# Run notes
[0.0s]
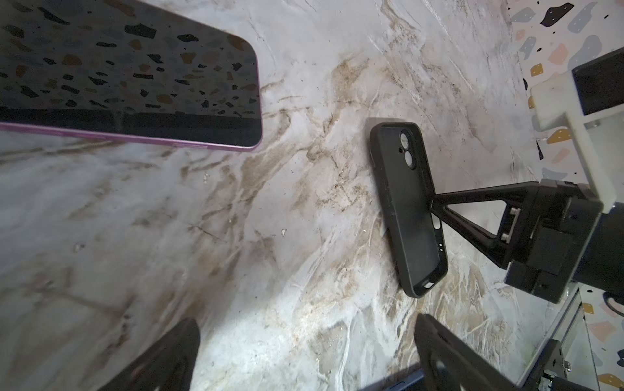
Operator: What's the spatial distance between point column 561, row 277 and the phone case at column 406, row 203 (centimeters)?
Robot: 10.8 centimeters
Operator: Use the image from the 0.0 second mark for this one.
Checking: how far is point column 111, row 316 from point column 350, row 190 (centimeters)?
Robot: 16.6 centimeters
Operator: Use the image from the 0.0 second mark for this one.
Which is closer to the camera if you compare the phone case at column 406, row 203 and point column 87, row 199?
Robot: point column 87, row 199
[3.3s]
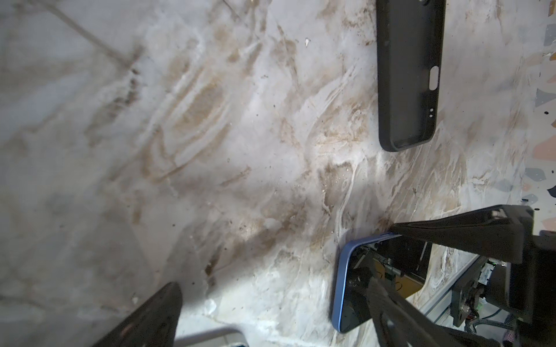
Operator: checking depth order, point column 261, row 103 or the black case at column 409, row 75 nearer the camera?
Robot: point column 261, row 103
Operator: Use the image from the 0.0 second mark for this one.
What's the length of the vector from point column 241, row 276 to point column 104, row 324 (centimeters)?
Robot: 6.5 centimeters
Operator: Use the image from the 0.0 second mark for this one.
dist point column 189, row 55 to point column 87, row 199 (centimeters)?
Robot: 9.0 centimeters
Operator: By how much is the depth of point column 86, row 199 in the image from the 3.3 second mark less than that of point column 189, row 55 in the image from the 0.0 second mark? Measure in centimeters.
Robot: 5.2 centimeters
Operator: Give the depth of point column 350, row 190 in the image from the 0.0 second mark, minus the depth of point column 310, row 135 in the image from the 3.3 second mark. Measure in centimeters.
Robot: 6.1 centimeters
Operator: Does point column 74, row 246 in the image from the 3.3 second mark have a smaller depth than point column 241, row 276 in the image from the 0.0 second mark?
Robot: yes
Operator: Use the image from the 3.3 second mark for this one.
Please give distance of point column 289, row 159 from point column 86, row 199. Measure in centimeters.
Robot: 9.5 centimeters
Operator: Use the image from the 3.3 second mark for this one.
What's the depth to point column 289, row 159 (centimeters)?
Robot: 12.0 centimeters
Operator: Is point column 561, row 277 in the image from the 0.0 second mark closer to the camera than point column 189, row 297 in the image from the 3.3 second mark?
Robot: no
